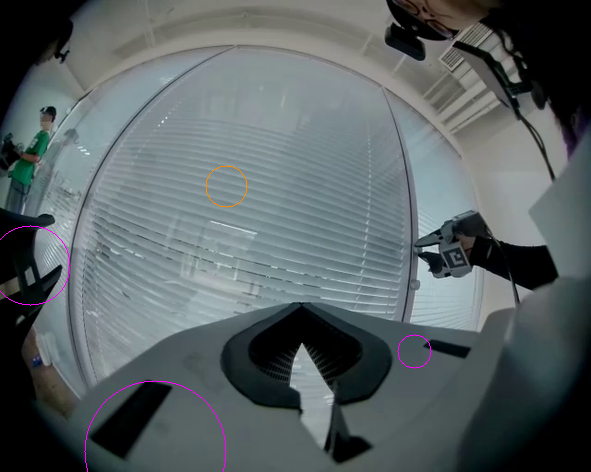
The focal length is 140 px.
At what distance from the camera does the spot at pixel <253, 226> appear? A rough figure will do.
26 centimetres

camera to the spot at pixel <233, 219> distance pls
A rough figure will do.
25 centimetres

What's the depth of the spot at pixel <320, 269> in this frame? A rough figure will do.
28 centimetres

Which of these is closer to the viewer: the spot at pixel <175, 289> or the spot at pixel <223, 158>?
the spot at pixel <175, 289>

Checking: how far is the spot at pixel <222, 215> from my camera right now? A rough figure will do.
25 centimetres

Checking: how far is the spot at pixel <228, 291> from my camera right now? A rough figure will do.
23 centimetres

